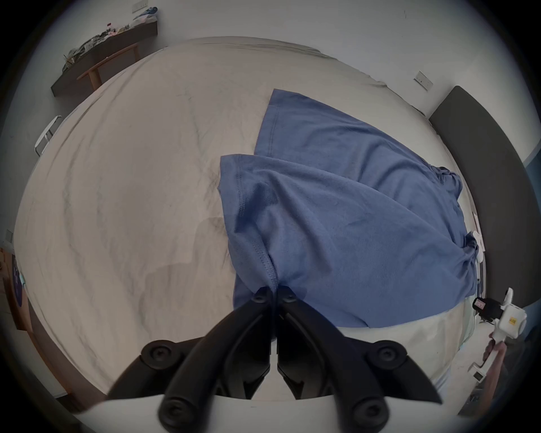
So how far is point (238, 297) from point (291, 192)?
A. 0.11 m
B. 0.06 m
A.
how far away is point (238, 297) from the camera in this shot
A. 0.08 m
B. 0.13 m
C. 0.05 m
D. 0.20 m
B.
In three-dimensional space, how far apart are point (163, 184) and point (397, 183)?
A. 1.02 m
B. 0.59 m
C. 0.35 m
C.
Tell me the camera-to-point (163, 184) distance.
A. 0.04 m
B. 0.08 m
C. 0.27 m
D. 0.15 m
D.
